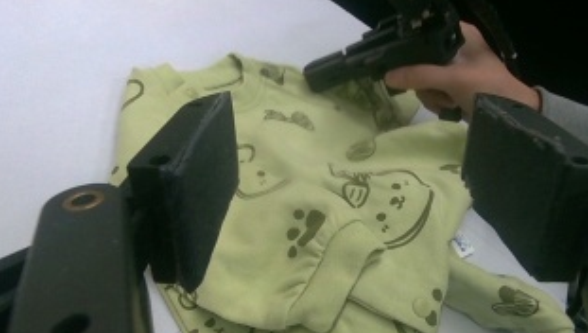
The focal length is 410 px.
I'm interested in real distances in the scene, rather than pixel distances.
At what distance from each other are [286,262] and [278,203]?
0.137 feet

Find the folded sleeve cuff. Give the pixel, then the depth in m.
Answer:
[339,248], 0.218 m

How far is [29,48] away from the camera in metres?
0.308

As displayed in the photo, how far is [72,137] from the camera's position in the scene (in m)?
0.266

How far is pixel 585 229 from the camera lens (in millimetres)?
74

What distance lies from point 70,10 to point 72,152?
167 mm

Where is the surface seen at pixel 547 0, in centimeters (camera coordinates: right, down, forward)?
(64.6, -42.2, 99.0)

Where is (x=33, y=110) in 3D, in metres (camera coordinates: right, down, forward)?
(-0.164, -0.035, 0.270)

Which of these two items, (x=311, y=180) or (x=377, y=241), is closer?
(x=377, y=241)

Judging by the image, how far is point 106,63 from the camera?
0.326 metres

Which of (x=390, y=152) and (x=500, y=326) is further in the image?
(x=390, y=152)

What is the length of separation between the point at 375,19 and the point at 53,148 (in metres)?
1.219

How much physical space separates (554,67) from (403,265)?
106.9 cm

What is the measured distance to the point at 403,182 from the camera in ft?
0.902

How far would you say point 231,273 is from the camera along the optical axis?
0.228 m

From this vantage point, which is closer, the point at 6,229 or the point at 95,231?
the point at 95,231

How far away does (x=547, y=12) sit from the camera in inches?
39.39

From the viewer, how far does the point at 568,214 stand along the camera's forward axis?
0.074 m
